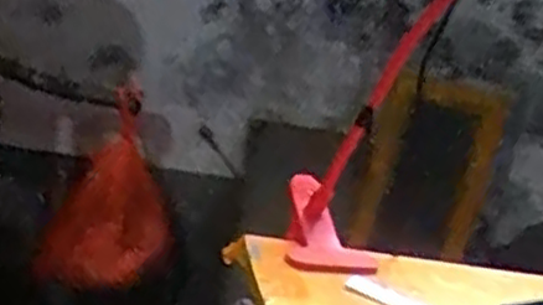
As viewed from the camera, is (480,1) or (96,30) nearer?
(96,30)

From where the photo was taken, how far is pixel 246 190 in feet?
5.42

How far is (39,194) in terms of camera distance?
1.53m

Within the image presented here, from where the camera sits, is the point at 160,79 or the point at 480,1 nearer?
the point at 160,79

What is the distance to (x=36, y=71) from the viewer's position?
1.53 m

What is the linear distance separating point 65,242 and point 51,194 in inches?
3.53

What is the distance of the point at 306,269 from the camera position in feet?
2.06

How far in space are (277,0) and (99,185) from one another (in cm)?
48.2

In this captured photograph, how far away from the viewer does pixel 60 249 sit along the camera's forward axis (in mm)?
1531

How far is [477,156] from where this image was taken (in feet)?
5.61

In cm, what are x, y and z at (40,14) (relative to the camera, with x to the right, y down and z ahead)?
(-40.7, -24.4, 152.8)

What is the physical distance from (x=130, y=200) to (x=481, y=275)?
97.8 centimetres

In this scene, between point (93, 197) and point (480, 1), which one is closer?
point (93, 197)

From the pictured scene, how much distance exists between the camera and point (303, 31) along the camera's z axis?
5.469 ft

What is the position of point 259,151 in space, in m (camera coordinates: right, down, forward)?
(-0.022, -0.001, 1.646)

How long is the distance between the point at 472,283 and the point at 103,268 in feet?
3.34

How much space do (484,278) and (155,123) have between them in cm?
102.7

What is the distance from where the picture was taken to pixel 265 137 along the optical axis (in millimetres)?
1648

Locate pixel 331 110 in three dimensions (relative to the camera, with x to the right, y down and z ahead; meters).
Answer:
(0.121, -0.084, 1.712)

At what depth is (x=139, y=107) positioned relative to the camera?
155.9 cm

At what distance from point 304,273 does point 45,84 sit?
41.27 inches
